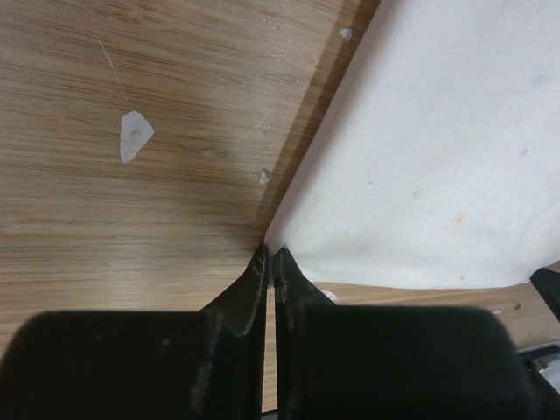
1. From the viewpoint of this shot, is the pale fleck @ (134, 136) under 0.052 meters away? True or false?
False.
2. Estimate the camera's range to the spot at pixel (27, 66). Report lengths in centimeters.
8.2 centimeters.
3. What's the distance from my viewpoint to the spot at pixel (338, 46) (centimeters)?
10.6 centimeters.
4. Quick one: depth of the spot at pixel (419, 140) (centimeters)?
13.6 centimeters.
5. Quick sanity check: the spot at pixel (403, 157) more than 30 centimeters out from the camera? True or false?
False.
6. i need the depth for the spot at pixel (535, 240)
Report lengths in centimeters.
22.8 centimeters.
